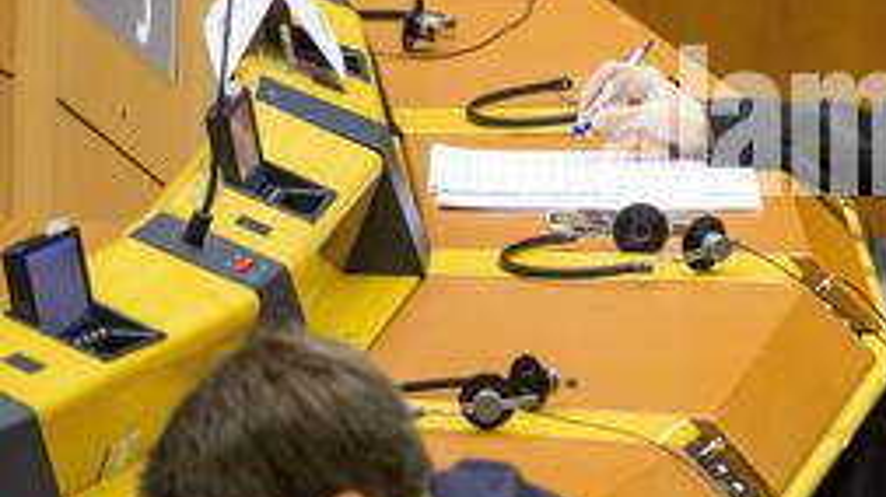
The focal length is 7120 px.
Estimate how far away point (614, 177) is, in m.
8.352
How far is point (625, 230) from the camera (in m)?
7.824
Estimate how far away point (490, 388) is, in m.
6.941
